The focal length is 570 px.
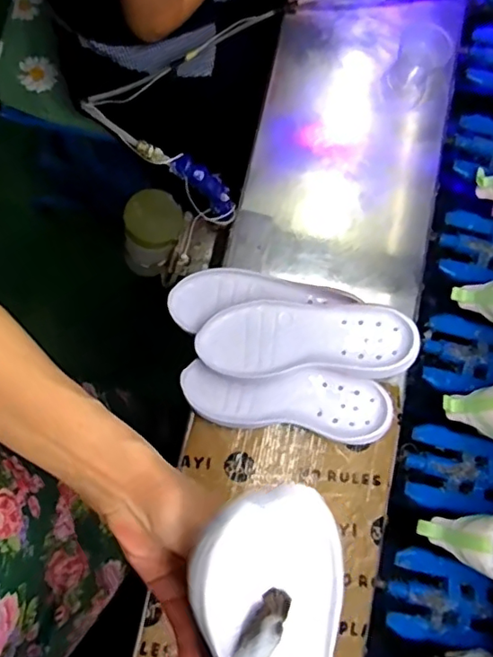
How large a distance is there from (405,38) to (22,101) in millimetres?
606

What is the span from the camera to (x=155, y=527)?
0.35m

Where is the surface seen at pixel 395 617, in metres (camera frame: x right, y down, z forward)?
(0.164, 0.321, 0.669)

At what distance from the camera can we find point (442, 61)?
0.70 m

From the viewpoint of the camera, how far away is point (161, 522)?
1.142ft

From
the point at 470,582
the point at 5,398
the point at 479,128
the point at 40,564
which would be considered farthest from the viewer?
the point at 479,128

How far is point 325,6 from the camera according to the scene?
737 mm

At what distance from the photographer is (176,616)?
0.36m

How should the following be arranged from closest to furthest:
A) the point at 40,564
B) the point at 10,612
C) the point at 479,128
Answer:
the point at 10,612 < the point at 40,564 < the point at 479,128

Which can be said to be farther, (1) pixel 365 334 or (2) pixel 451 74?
(2) pixel 451 74

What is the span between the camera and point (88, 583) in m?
0.49

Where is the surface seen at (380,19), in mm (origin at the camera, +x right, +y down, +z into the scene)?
(180, -423, 761)

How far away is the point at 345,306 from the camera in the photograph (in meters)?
0.62

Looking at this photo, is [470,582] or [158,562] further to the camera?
[470,582]

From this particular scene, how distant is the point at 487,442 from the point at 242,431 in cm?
30.3

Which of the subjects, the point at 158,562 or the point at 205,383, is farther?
the point at 205,383

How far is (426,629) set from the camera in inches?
26.33

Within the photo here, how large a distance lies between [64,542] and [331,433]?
0.30 metres

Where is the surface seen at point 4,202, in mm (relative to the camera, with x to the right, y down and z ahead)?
(-600, -315, 1356)

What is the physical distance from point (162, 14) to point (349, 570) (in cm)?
67.4

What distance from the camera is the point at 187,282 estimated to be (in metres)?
0.65

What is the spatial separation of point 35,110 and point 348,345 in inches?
26.19

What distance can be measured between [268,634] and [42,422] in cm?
17.9
